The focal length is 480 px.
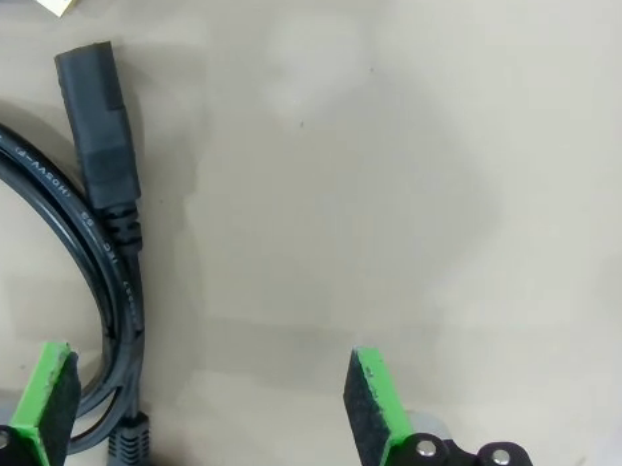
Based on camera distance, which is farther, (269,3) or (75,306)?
(75,306)

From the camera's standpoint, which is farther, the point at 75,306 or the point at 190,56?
the point at 75,306

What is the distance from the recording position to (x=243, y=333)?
161mm

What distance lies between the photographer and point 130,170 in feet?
0.41

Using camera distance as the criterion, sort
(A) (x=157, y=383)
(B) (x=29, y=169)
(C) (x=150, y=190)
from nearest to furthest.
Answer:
(B) (x=29, y=169)
(C) (x=150, y=190)
(A) (x=157, y=383)

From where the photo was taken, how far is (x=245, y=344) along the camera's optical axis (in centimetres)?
16.3

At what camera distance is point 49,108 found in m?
0.13

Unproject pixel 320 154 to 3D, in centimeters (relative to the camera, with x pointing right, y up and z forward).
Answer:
(0.3, 2.3, 14.3)

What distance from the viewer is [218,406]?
6.73 inches

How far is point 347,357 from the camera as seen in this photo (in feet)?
0.55

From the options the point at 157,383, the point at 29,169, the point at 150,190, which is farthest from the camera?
the point at 157,383

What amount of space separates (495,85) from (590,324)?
0.11 metres

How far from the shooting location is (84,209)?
12.5 cm

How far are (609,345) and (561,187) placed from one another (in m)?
0.08

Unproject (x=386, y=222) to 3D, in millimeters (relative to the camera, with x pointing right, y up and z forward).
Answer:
(24, 3, 152)

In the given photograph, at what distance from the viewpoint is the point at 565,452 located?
200 millimetres

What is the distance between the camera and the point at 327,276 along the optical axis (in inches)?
6.17

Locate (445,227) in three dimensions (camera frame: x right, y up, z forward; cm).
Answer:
(4.4, 0.2, 15.4)

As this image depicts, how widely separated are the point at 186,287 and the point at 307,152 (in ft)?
0.19

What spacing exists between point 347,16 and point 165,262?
9.4cm

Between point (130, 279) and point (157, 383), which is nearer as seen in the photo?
point (130, 279)

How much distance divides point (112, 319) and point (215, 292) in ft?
0.12

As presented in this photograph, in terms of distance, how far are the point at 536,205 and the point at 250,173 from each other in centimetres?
9.7
